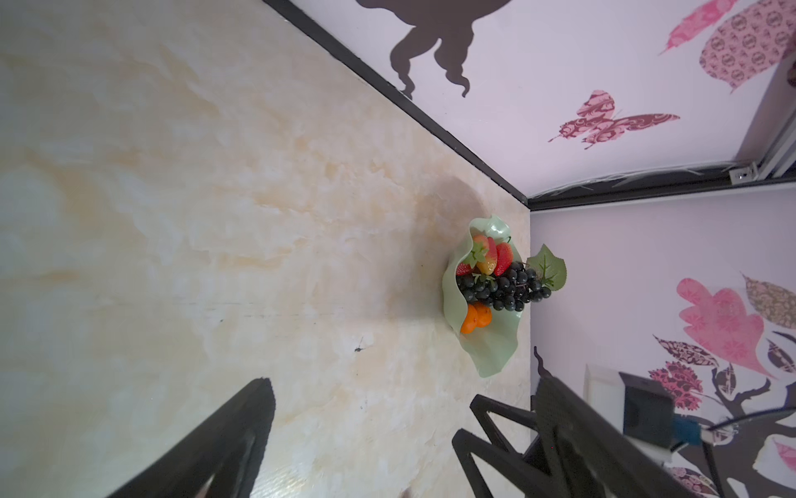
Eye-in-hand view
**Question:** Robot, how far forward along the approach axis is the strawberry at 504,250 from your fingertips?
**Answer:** Roughly 0.337 metres ahead of the tips.

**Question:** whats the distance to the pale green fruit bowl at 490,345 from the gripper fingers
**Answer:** Approximately 0.407 metres.

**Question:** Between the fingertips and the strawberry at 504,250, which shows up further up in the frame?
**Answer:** The strawberry at 504,250 is further up in the frame.

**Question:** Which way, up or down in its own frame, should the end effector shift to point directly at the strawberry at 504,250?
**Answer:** In the gripper's own frame, the vertical direction toward the strawberry at 504,250 is down.

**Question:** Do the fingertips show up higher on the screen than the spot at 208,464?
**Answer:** Yes.

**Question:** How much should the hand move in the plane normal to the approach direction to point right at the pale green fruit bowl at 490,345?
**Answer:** It's 0.149 metres right and 0.265 metres down in the gripper's frame.

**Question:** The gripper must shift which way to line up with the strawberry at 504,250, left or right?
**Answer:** Right, as far as I can tell.

